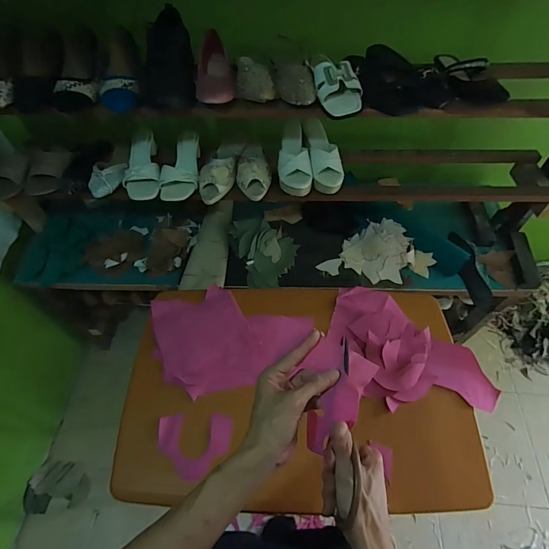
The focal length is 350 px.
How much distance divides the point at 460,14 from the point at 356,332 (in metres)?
0.85

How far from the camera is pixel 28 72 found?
68.0 cm

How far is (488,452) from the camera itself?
1.33 m

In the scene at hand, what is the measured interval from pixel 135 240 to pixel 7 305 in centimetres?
40.9

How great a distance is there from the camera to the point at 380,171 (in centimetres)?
125.6

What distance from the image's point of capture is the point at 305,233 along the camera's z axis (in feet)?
3.76

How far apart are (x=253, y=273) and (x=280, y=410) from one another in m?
0.66

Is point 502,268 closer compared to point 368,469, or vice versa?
point 368,469

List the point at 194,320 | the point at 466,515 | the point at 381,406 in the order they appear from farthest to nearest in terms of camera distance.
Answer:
the point at 466,515
the point at 194,320
the point at 381,406

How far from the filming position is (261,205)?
1.21m

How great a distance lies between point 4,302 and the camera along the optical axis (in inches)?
39.54

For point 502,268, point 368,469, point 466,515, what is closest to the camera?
point 368,469

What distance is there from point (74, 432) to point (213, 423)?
0.96 metres

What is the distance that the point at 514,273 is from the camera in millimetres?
1049

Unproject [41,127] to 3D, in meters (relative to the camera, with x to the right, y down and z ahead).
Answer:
(-0.644, -0.406, 0.958)

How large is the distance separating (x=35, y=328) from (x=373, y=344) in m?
1.07

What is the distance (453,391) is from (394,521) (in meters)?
0.71

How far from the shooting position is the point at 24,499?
119.8 centimetres

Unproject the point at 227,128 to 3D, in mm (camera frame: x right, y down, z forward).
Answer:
(-151, -465, 1115)

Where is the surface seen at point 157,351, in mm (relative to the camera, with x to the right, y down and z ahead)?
(-267, 176, 799)

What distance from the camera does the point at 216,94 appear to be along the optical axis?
700mm

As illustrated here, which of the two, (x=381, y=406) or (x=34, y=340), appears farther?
(x=34, y=340)

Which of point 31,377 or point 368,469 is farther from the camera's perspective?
point 31,377
